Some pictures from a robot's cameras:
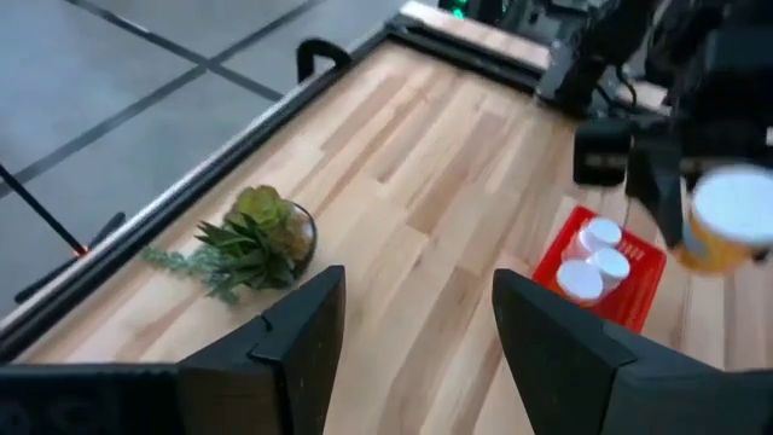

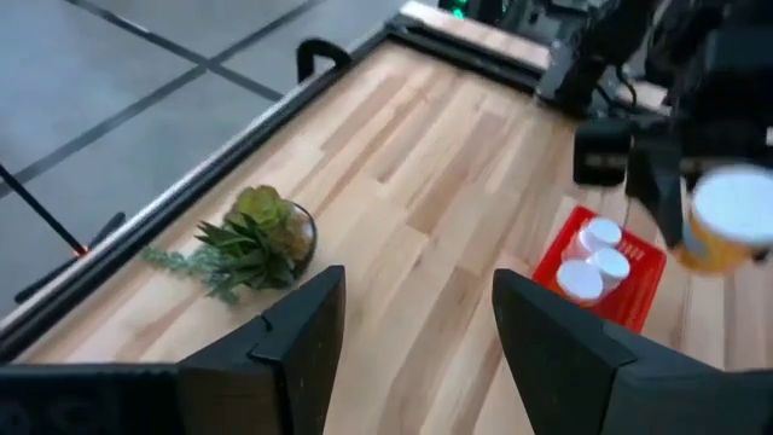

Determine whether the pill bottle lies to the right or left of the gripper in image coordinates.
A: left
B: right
B: right

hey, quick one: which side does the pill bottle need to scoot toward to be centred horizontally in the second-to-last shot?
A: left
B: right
A: left

